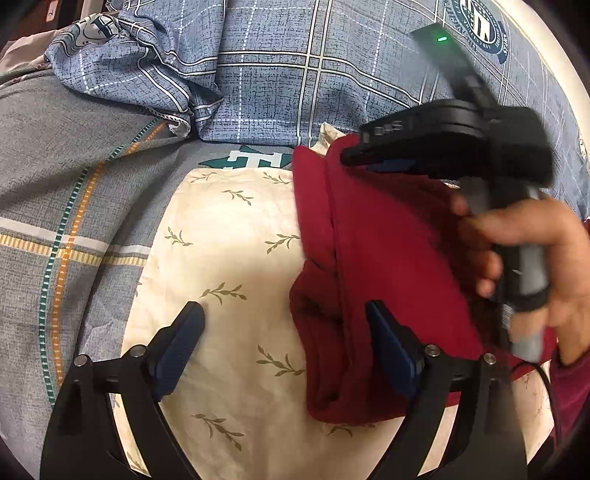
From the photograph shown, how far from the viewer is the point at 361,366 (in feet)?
0.294

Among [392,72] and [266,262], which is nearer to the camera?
[266,262]

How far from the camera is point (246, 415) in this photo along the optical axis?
82 millimetres

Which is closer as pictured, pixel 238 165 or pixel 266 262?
pixel 266 262

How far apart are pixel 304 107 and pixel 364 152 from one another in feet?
0.444

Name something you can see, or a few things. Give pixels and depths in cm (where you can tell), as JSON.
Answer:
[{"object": "grey striped sheet", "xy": [55, 192]}, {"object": "blue plaid duvet", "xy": [295, 74], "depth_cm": 19.8}, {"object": "cream leaf-print pillow", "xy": [229, 266], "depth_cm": 13.2}, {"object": "dark red garment", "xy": [387, 258], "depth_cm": 12.2}]

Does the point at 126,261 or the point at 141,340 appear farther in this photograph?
the point at 126,261

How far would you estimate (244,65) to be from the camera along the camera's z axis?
194mm

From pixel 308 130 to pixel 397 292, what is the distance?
216mm

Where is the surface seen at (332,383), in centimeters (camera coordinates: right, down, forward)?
(2.3, 6.6, 9.0)

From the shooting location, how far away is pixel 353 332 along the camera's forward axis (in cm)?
9.9

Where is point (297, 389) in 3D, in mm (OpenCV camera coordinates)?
(6, 71, 93)

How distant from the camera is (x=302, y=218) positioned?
5.75 inches

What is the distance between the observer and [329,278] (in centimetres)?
11.7

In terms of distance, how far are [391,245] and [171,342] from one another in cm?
12.7

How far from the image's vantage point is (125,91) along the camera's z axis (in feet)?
0.432

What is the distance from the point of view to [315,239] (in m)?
0.134

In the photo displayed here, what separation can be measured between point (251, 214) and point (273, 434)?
0.136 meters
